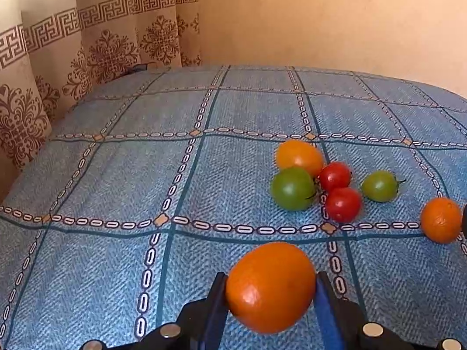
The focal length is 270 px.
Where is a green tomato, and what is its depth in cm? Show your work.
Pixel: (292, 189)
Edges: (285, 169), (299, 210)
Apparent size = √((299 - 285)² + (210 - 169)²) = 43 px
Actual size ≈ 3.3 cm
Depth = focal length · actual size / apparent size = 270 · 3.3 / 43 = 20.7 cm
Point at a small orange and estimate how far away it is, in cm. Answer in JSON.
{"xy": [270, 287], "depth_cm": 9.8}
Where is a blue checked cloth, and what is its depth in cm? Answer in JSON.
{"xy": [144, 195], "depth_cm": 21.3}
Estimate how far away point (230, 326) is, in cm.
14.6
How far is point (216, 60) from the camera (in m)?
0.99
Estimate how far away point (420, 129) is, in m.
0.32
